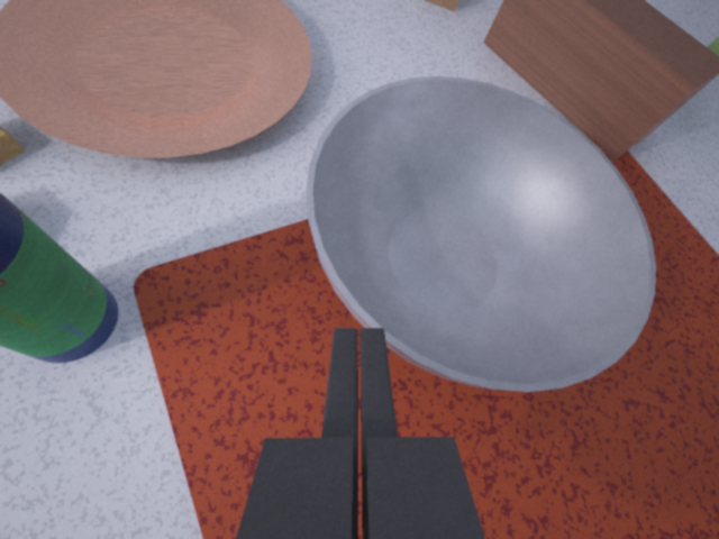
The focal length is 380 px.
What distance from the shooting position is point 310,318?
216mm

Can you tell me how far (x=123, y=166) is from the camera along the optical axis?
23.8 centimetres

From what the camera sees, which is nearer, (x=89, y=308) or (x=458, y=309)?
(x=89, y=308)

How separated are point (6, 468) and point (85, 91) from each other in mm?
222

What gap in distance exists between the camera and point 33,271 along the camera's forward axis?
0.13 metres

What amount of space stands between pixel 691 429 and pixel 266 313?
0.26 meters

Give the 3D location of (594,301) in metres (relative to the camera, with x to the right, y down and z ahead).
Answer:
(0.127, 0.017, 0.207)

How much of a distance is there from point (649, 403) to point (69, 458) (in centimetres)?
30.9

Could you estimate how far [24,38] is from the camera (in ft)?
0.82

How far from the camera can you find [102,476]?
6.71 inches

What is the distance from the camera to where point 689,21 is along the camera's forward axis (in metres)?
0.44

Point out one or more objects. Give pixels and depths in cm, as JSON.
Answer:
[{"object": "plate", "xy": [152, 71], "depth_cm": 26.9}, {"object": "block", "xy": [603, 64], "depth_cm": 28.7}, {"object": "bowl", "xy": [480, 235], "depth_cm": 25.5}]

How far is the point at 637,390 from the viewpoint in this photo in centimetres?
23.1

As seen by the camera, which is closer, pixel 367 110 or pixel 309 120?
pixel 367 110

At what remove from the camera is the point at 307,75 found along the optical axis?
0.28 meters

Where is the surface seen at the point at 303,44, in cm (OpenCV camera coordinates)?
(-4.2, -17.1, 29.1)

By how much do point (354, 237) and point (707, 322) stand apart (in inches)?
9.83

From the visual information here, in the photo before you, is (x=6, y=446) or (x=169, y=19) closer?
(x=6, y=446)
